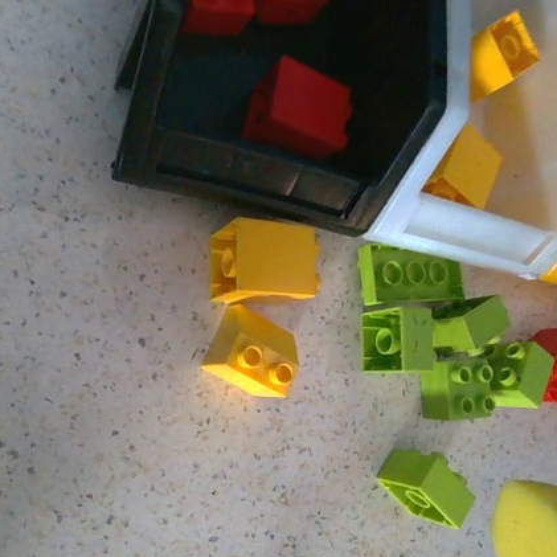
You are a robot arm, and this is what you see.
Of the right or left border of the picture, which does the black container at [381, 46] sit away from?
left

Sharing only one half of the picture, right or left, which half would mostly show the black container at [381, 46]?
right

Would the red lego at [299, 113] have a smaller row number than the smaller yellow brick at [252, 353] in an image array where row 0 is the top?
yes

